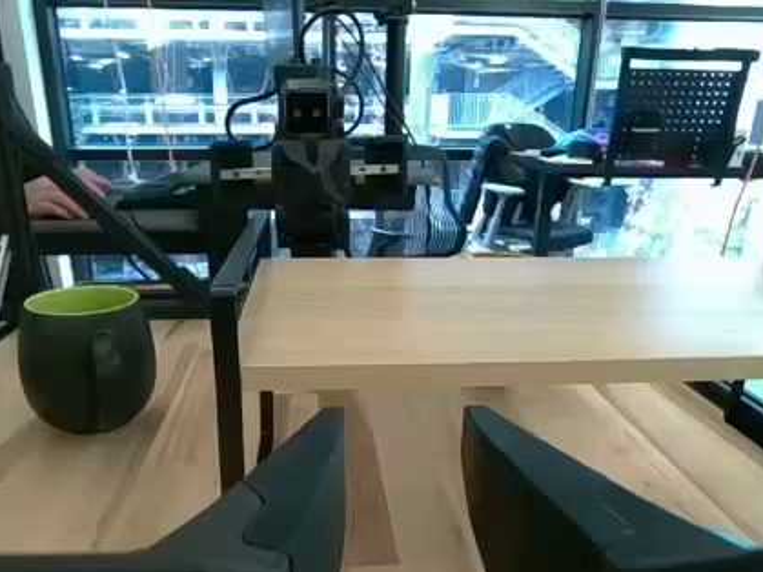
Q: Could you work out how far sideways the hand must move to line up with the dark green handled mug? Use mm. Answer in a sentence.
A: The side-to-side move that centers the gripper on the dark green handled mug is 213 mm left.
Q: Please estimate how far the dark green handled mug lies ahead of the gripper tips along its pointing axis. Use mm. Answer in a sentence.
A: Along the gripper's pointing direction, the dark green handled mug lies ahead of the fingertips by 312 mm.
